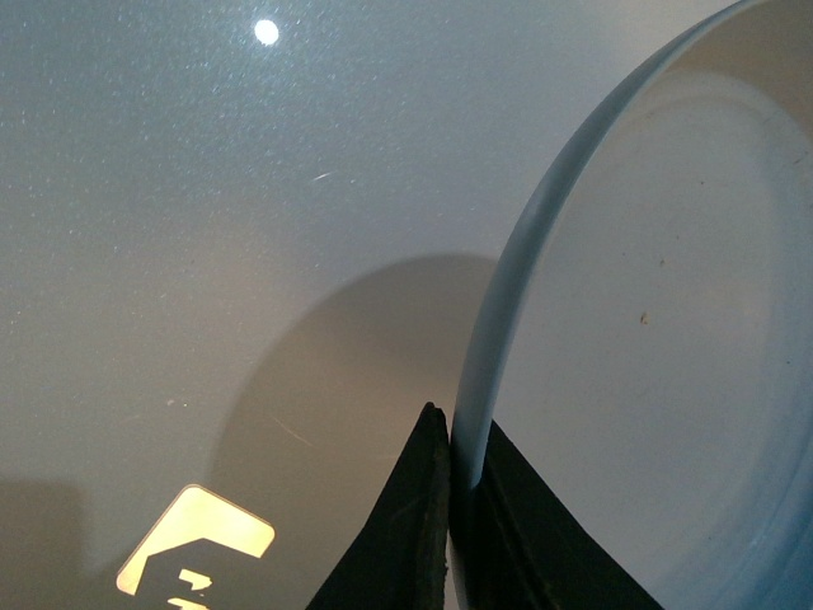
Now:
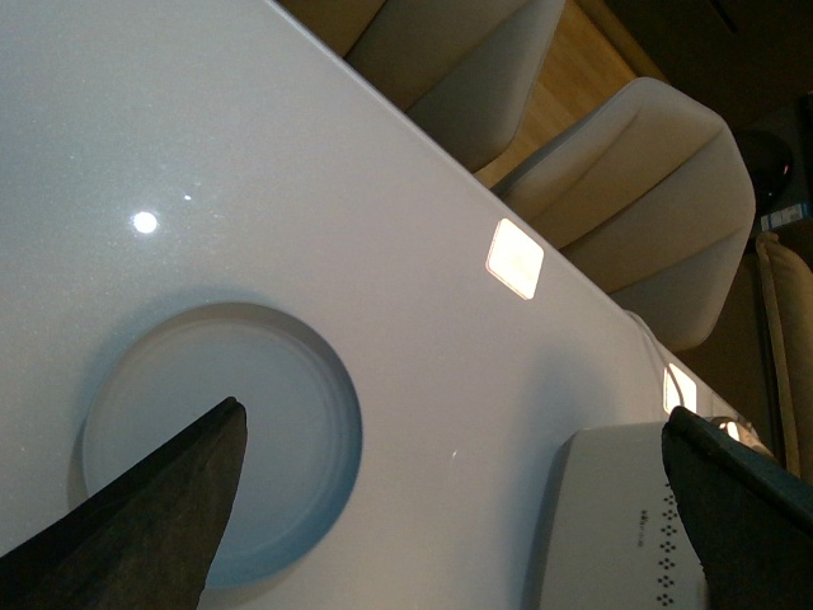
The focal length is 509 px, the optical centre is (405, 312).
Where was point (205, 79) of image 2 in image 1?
out of view
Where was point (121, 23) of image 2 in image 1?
out of view
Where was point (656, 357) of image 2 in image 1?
out of view
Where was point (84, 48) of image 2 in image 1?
out of view
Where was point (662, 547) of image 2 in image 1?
out of view
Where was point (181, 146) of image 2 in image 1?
out of view
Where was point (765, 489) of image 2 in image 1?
on the gripper
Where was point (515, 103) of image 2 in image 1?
out of view
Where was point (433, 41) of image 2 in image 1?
out of view
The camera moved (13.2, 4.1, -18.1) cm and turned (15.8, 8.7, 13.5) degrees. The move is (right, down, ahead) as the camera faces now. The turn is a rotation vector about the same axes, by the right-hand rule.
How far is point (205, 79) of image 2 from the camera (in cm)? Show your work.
Same point in image 1: out of view, so can't triangulate
Depth ≈ 46.6 cm
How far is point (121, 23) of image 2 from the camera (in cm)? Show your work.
Same point in image 1: out of view, so can't triangulate
Depth ≈ 43.4 cm
